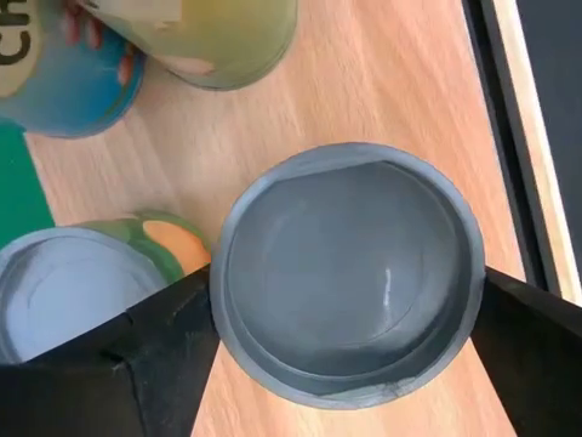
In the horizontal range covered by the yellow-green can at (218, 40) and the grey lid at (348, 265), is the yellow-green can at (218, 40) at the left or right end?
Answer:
left
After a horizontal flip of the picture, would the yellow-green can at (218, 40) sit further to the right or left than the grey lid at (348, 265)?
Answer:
right
